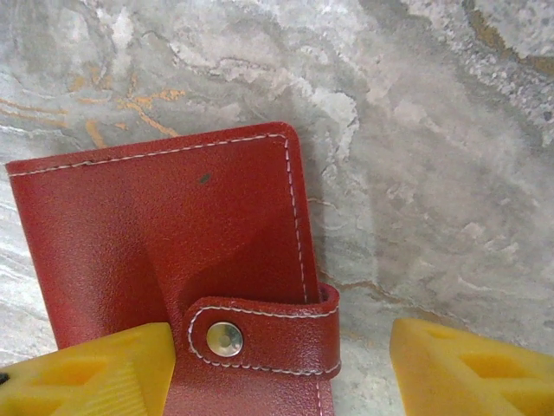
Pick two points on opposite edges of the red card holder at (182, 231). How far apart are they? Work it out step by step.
Physical size ≈ 7.3 cm
Edge pixels: (47, 307), (314, 267)
Size in pixels = √((314 − 47)² + (307 − 267)²) = 270 px
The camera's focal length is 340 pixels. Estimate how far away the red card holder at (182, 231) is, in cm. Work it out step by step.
Distance from the camera = focal length × physical size / size in pixels = 340 × 7.3 / 270 = 9.2 cm
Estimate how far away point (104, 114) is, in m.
0.095
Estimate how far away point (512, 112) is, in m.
0.086
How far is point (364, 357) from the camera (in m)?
0.103
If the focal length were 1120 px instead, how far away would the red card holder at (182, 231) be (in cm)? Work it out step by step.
Distance from the camera = focal length × physical size / size in pixels = 1120 × 7.3 / 270 = 30.3 cm
